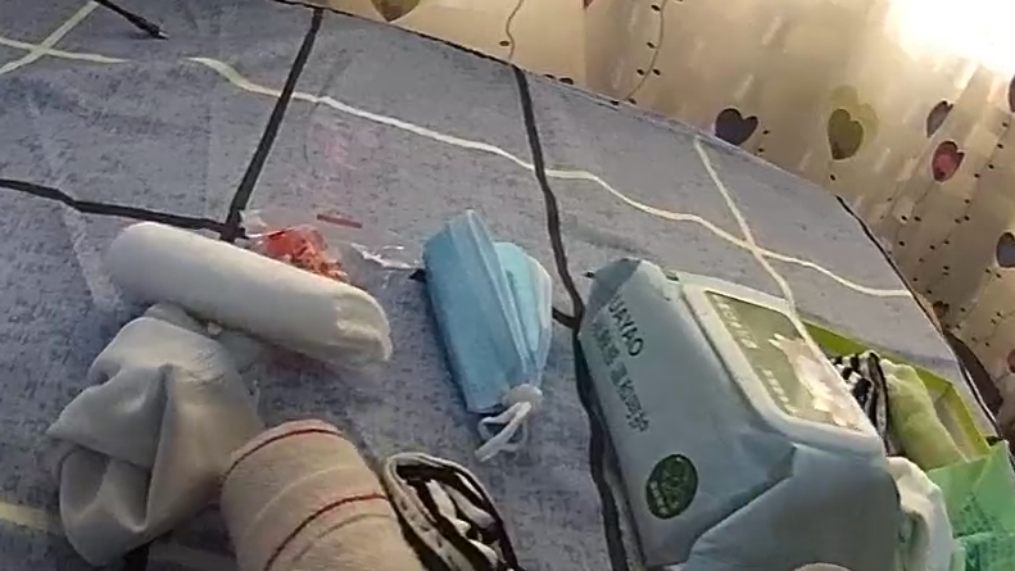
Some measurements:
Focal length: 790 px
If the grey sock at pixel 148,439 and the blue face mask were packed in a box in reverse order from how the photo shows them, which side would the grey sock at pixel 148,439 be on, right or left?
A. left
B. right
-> B.
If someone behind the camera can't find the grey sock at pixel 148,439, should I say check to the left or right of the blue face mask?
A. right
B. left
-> B.
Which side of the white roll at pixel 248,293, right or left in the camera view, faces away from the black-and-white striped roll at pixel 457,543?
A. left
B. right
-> A.
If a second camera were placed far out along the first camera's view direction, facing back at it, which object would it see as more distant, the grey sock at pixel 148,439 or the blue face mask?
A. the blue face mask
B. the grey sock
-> B.
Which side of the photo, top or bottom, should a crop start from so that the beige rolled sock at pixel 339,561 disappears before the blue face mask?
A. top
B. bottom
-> B.
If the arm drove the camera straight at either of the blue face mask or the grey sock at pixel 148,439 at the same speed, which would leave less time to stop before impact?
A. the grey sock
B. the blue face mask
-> A.
